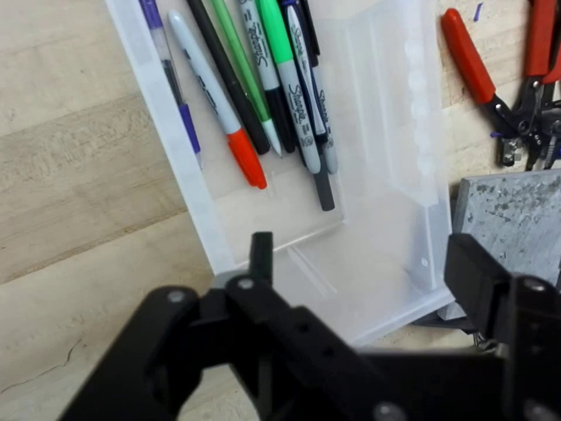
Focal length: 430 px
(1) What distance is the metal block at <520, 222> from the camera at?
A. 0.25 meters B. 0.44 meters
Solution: B.
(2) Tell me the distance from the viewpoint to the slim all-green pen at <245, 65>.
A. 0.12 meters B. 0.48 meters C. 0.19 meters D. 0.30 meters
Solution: D.
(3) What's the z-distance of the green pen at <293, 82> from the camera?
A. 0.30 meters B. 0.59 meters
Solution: A.
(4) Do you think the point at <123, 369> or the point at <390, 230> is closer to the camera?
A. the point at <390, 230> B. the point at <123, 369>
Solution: B.
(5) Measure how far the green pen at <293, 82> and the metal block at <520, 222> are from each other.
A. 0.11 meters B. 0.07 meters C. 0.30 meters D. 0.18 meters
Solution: C.
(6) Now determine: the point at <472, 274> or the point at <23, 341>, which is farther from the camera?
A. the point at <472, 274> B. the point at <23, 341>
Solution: B.
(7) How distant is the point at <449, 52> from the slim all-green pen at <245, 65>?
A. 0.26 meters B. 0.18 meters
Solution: B.
